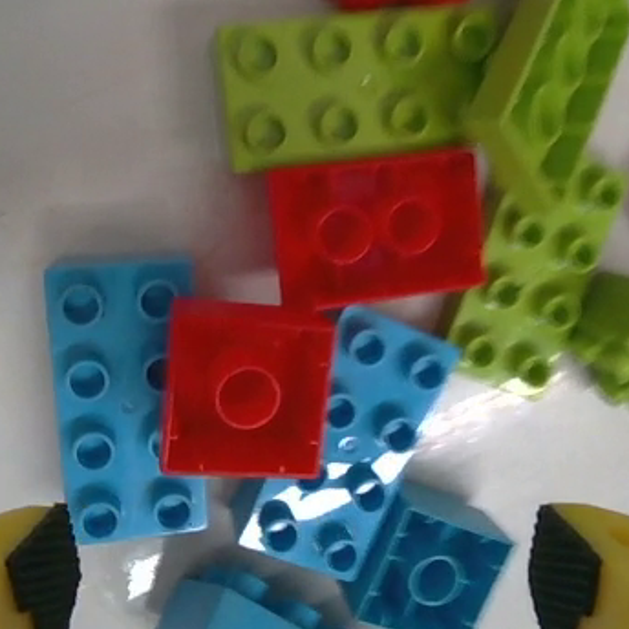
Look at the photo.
To bring the blue bricks over to the red brick at (247,384), does the robot need to move it down or up in the image? up
Direction check: does moving the blue bricks to the red brick at (247,384) mean going left or right in the image? left
I'm curious, is the red brick at (247,384) wider than 0.7 inches? Yes.
